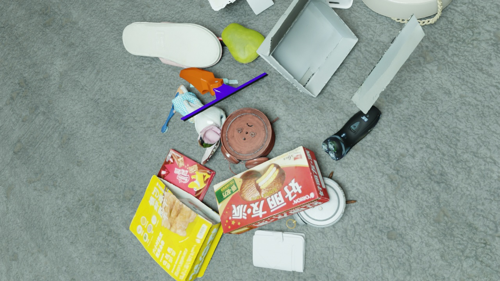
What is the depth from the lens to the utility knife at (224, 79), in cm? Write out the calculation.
Edges: (189, 84), (237, 80)
Real size across the view ≈ 12.1 cm
Apparent size = √((237 - 189)² + (84 - 80)²) = 48 px
Focal length ≈ 360 px
Depth = focal length × real size / apparent size = 360 × 12.1 / 48 = 90.8 cm
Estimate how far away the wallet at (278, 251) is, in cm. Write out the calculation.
Edges: (252, 251), (305, 251)
Real size across the view ≈ 11.4 cm
Apparent size = 305 - 252 = 53 px
Depth = focal length × real size / apparent size = 360 × 11.4 / 53 = 77.4 cm
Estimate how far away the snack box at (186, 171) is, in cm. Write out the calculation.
Edges: (163, 162), (208, 186)
Real size across the view ≈ 12.7 cm
Apparent size = √((208 - 163)² + (186 - 162)²) = 51 px
Depth = focal length × real size / apparent size = 360 × 12.7 / 51 = 89.6 cm
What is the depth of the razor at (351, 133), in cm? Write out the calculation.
Edges: (327, 153), (377, 107)
Real size across the view ≈ 14.3 cm
Apparent size = √((377 - 327)² + (153 - 107)²) = 68 px
Depth = focal length × real size / apparent size = 360 × 14.3 / 68 = 75.7 cm
